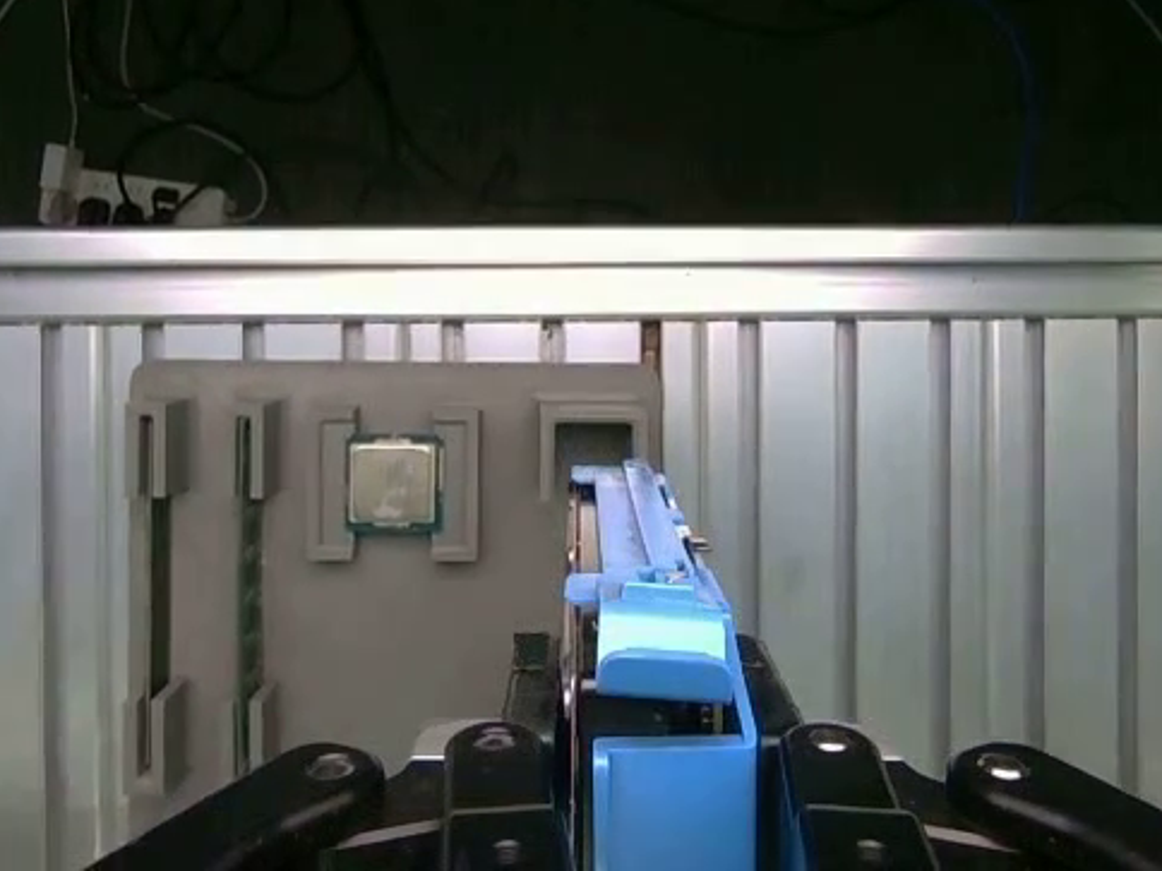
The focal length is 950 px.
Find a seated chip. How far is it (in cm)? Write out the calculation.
Location: (397, 483)
Opposite edges: (394, 435), (394, 531)
Size in pixels = 531 - 435 = 96 px
Real size ≈ 3.7 cm
Depth = focal length * real size / size in pixels = 950 * 3.7 / 96 = 36.6 cm
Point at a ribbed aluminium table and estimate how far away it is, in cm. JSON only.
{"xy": [1021, 514], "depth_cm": 38.9}
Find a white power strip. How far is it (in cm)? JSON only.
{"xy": [75, 178], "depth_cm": 116.9}
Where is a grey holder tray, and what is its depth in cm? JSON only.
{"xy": [301, 658], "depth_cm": 36.8}
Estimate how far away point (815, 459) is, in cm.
38.6
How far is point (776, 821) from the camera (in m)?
0.113
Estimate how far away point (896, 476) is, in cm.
38.7
